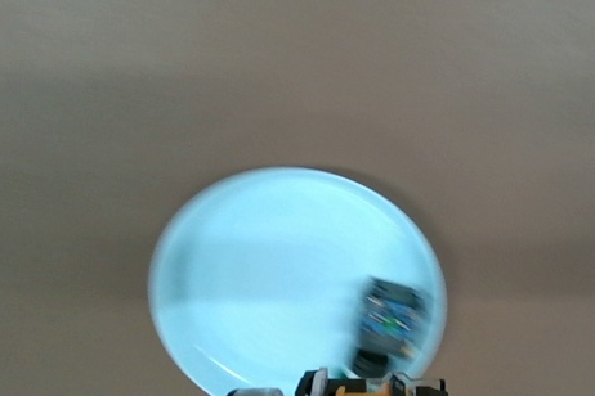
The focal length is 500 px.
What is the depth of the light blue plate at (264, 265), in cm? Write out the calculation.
Physical size ≈ 18.3 cm
Opposite edges: (150, 298), (436, 259)
Size in the image = √((436 − 150)² + (298 − 259)²) = 289 px
Distance from the camera = focal length × physical size ÷ size in the image = 500 × 18.3 ÷ 289 = 31.7 cm
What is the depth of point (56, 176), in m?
0.305
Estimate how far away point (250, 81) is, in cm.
28.8
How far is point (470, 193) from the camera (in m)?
0.315
